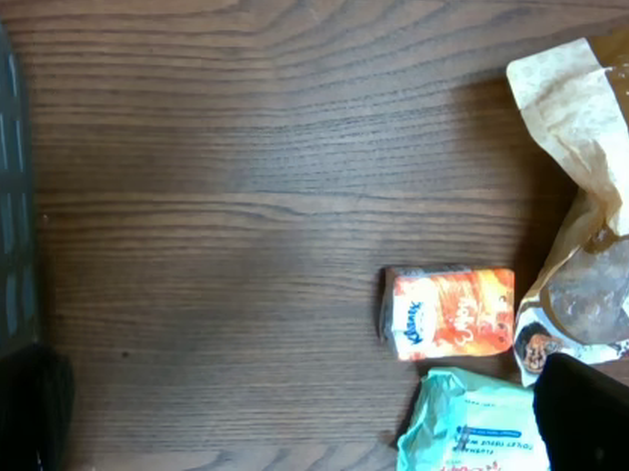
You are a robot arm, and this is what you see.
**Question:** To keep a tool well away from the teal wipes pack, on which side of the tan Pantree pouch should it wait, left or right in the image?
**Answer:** Right

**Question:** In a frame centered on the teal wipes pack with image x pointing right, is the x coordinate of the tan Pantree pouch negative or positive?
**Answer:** Positive

